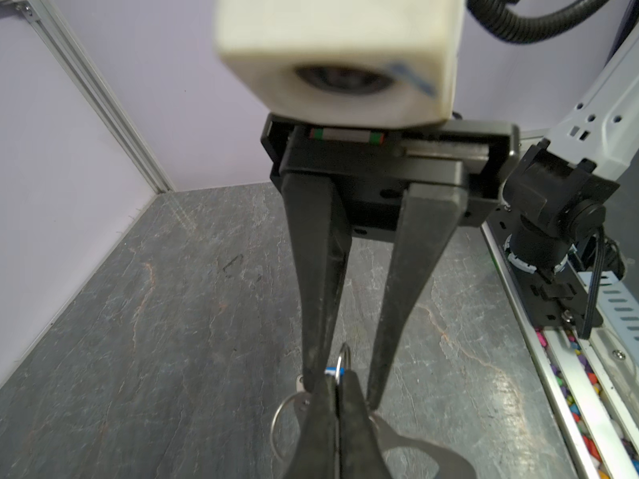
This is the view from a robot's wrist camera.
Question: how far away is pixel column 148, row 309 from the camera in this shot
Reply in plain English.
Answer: 448 millimeters from the camera.

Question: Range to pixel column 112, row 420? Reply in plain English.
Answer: It's roughly 342 millimeters from the lens.

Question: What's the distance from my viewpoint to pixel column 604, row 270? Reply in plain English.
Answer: The camera is 333 millimeters from pixel column 604, row 270.

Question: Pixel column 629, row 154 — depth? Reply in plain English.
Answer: Somewhere near 234 millimeters.

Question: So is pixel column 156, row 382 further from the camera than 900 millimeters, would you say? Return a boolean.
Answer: False

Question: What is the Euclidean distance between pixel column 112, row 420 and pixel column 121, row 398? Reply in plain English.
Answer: Just about 22 millimeters.

